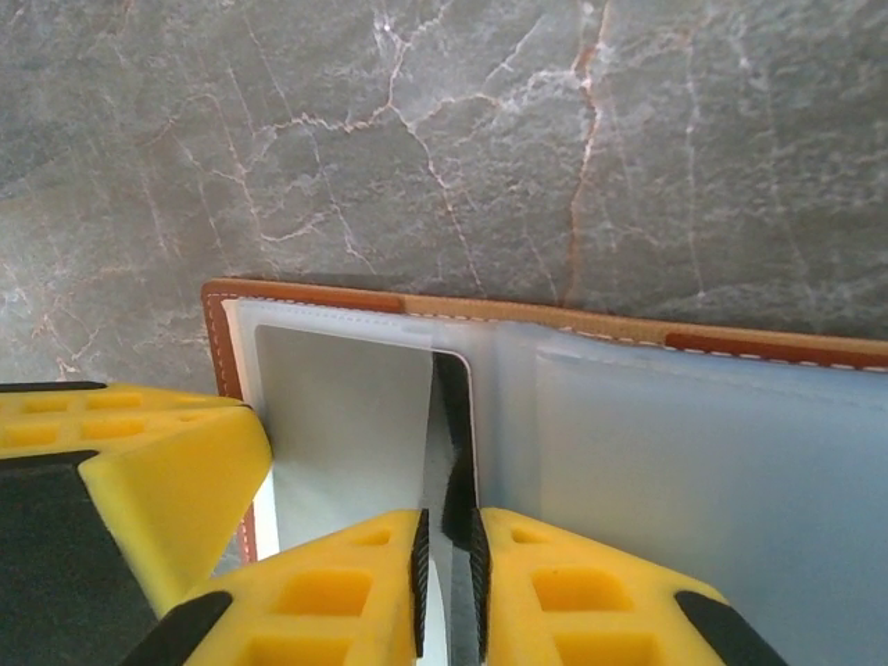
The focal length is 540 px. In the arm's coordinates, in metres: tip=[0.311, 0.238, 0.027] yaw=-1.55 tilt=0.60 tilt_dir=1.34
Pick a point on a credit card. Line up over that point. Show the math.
Credit card: pixel (472, 411)
Where the gripper would land: (464, 519)
Offset right in the picture: about 0.000 m
Offset up in the picture: about 0.021 m
Picture right, in the arm's axes = (cos(yaw), sin(yaw)) = (cos(-1.55), sin(-1.55)) = (0.021, -1.000)
Picture up, in the arm's axes = (-sin(yaw), cos(yaw)) = (1.000, 0.021)
Move = offset right * picture right + offset up * picture up = 0.000 * (0.021, -1.000) + 0.021 * (1.000, 0.021) = (0.021, 0.000) m
Target = tip + move = (0.311, 0.238) + (0.021, 0.000) = (0.332, 0.238) m
Length of the move = sqrt(0.021^2 + 0.000^2) = 0.021 m
Lined up to begin with (within 0.02 m)? 0.021 >= 0.02, so no
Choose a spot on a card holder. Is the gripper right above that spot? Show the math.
Card holder: pixel (312, 299)
Where the gripper would land: (464, 519)
Offset right in the picture: about -0.037 m
Offset up in the picture: about 0.035 m
Picture right, in the arm's axes = (cos(yaw), sin(yaw)) = (cos(-1.55), sin(-1.55)) = (0.021, -1.000)
Picture up, in the arm's axes = (-sin(yaw), cos(yaw)) = (1.000, 0.021)
Move = offset right * picture right + offset up * picture up = -0.037 * (0.021, -1.000) + 0.035 * (1.000, 0.021) = (0.034, 0.038) m
Target = tip + move = (0.311, 0.238) + (0.034, 0.038) = (0.345, 0.276) m
Length of the move = sqrt(0.034^2 + 0.038^2) = 0.051 m
Lined up (within 0.02 m)? 0.051 >= 0.02, so no
